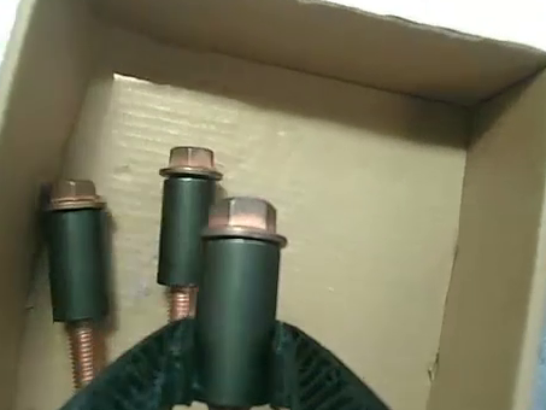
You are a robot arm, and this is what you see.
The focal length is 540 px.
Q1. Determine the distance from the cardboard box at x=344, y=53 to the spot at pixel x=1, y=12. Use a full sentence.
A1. Taking depth into account, the cardboard box at x=344, y=53 and the spot at pixel x=1, y=12 are 11.9cm apart.

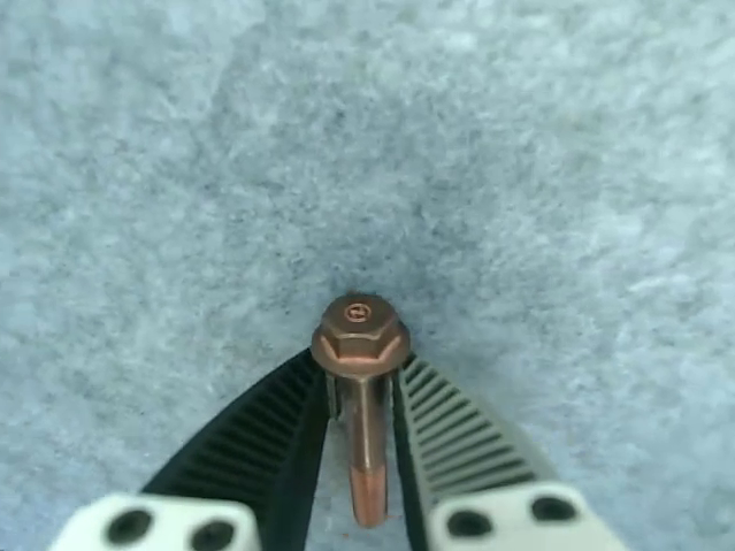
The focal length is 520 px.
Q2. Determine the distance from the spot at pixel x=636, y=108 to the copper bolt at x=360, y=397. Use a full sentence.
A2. Taking depth into account, the spot at pixel x=636, y=108 and the copper bolt at x=360, y=397 are 7.9cm apart.

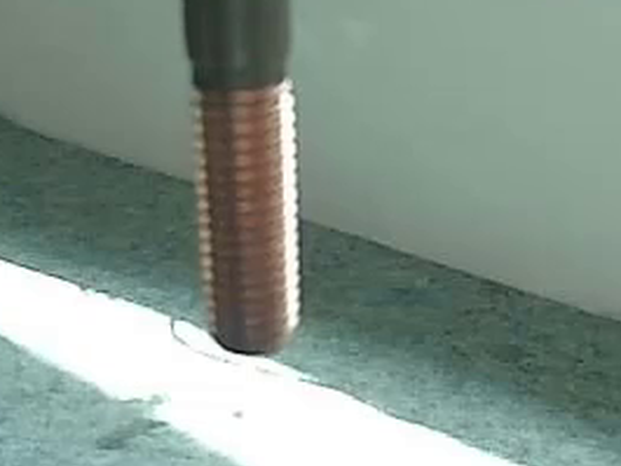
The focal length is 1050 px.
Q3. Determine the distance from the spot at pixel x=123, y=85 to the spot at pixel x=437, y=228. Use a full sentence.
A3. Taking depth into account, the spot at pixel x=123, y=85 and the spot at pixel x=437, y=228 are 22.3cm apart.

